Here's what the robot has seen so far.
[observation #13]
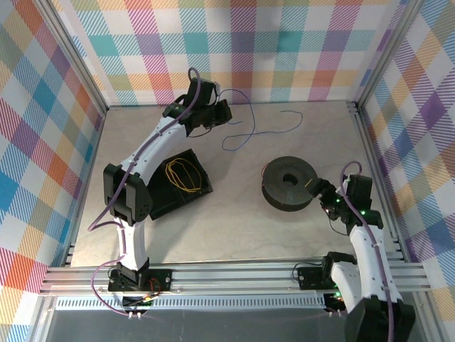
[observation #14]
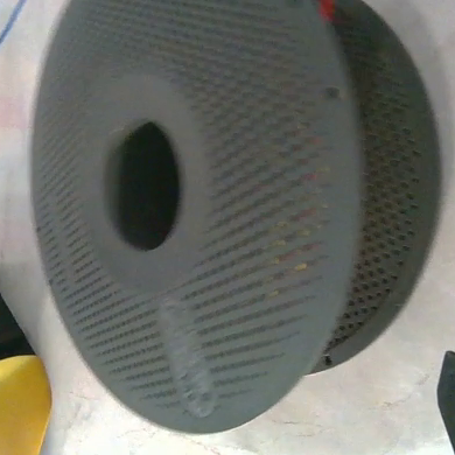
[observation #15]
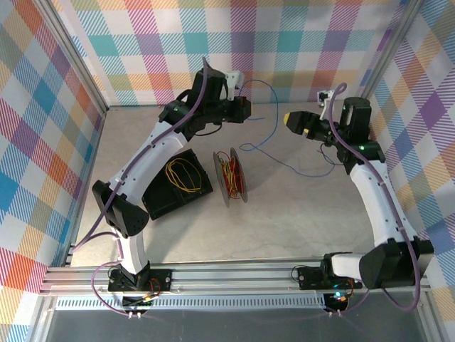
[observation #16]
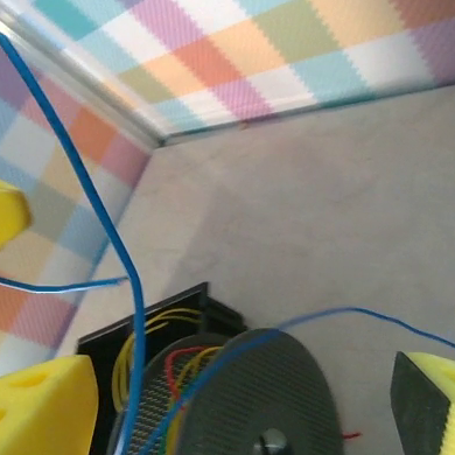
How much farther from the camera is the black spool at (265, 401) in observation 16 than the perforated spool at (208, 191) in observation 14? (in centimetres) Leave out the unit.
18.0
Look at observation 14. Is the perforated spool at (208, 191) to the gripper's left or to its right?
left
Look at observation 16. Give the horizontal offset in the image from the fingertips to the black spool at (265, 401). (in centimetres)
1.9 right
